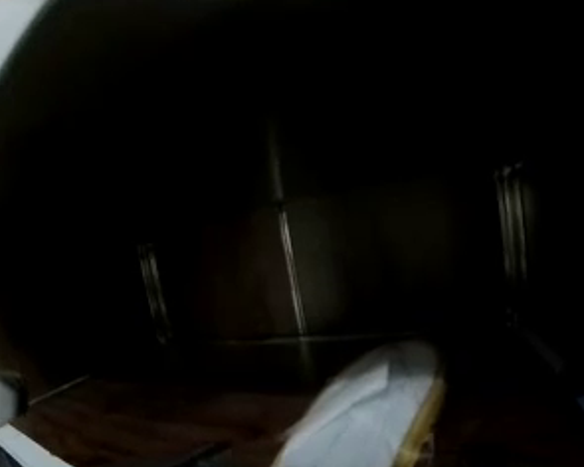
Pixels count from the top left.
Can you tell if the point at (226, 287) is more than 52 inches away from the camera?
No.

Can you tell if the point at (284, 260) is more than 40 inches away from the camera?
No.

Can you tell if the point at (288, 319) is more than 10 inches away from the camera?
Yes.

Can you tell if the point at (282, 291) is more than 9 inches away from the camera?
Yes.

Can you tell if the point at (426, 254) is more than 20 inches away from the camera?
No.

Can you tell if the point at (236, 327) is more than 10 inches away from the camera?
Yes.

